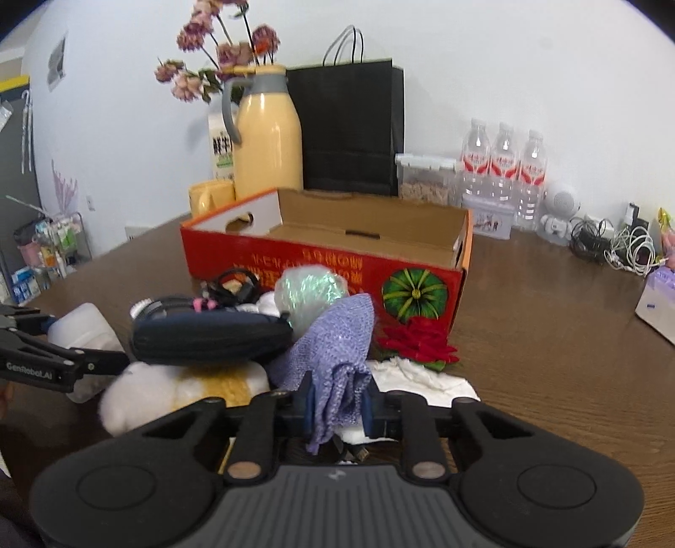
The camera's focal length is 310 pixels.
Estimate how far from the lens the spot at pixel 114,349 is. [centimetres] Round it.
20 cm
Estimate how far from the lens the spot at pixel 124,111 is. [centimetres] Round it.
89 cm
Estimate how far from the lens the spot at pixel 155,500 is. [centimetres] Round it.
4 cm
